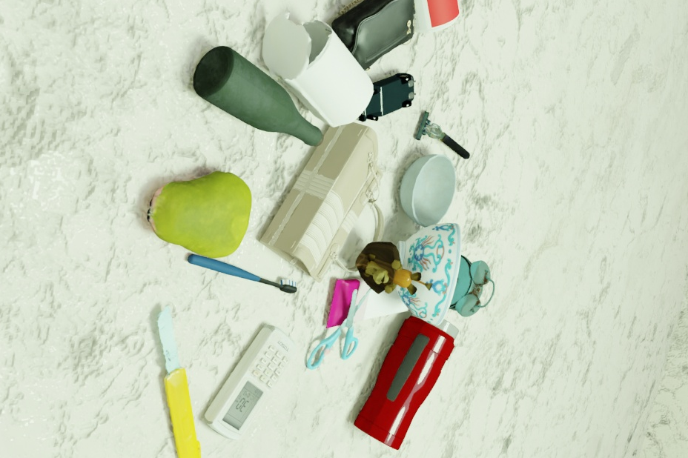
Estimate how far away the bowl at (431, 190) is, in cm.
97.2
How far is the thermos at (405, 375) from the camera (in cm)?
100.9
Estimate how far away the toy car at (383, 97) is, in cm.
85.9
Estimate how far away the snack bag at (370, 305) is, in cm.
96.9
